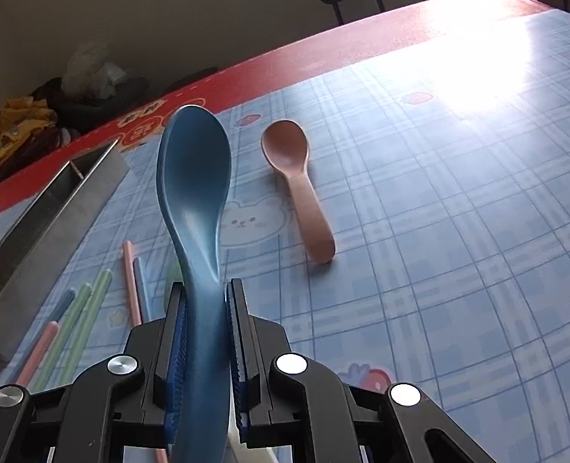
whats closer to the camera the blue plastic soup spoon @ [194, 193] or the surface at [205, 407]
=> the surface at [205, 407]
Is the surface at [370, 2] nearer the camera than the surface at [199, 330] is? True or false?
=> false
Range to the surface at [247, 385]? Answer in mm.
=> 74 millimetres
